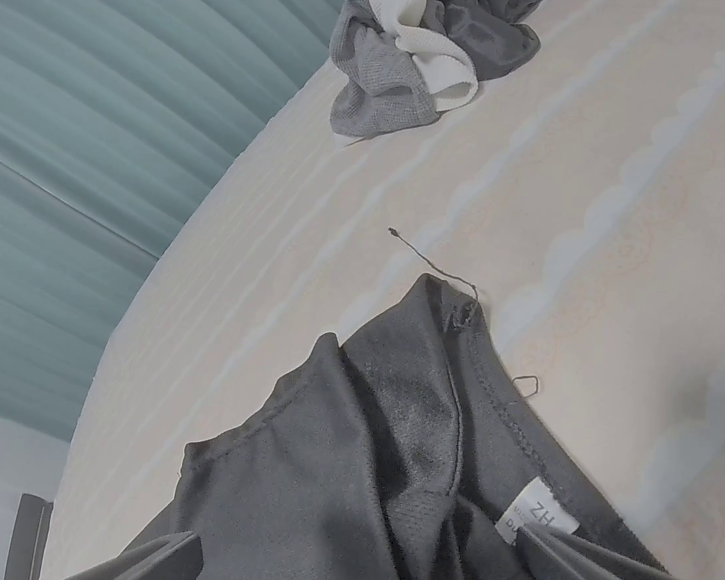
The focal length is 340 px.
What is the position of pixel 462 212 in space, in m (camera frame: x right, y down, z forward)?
(0.053, -0.042, 0.182)

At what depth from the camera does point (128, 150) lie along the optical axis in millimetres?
1251

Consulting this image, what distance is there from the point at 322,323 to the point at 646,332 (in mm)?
163

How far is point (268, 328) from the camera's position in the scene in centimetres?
24.8

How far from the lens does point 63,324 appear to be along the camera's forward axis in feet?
4.738

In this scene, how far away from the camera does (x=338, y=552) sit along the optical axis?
9.1 cm

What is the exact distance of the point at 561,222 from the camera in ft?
0.449

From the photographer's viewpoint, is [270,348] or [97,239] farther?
[97,239]

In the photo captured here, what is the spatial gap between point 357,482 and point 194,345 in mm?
307

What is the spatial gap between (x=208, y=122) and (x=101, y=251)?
76.3 centimetres

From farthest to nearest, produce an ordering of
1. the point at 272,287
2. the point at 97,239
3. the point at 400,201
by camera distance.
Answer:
the point at 97,239, the point at 272,287, the point at 400,201

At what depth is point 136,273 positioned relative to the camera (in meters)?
1.491

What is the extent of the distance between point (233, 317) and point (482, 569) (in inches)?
11.54

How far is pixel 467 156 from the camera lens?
0.688 ft

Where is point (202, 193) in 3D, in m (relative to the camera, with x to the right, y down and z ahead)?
(-0.694, -0.449, 1.440)

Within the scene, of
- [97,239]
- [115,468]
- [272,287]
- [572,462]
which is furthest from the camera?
[97,239]

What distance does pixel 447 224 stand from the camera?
0.184 m

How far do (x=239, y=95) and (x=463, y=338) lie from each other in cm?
153.6

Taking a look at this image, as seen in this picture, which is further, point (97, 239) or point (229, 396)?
point (97, 239)

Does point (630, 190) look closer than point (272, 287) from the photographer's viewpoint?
Yes

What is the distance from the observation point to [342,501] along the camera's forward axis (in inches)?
4.10

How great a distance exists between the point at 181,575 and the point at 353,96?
395mm

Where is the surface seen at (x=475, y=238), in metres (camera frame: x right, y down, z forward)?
(0.055, -0.026, 0.165)
